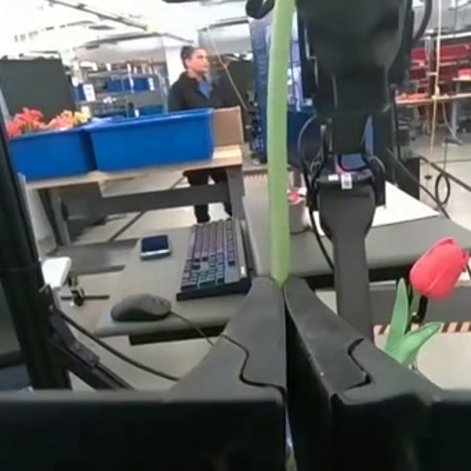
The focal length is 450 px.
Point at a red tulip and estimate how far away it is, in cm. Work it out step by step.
Pixel: (435, 271)
Edge pixels: (419, 291), (461, 249)
Size in pixels = sqrt((461 - 419)^2 + (291 - 249)^2) = 59 px
Physical size ≈ 4.4 cm
Depth = focal length * physical size / size in pixels = 450 * 4.4 / 59 = 33.6 cm
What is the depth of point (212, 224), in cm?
128.3
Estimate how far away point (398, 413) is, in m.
0.044
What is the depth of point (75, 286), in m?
2.910
